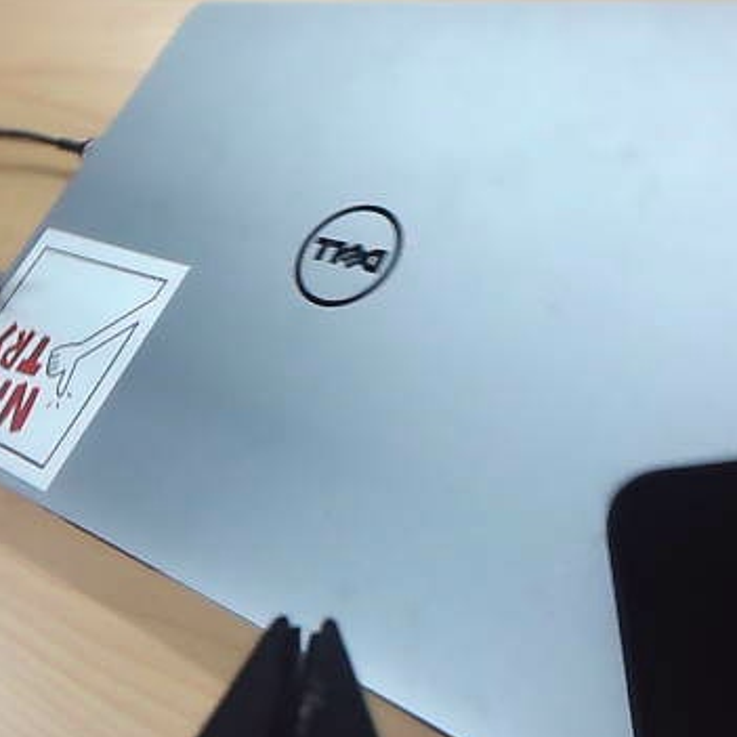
To get to the red-and-white sticker in this view, which way must the silver laptop slide, left or right?
left
Please state whether the red-and-white sticker is down or up from the silver laptop in the image frame.
down
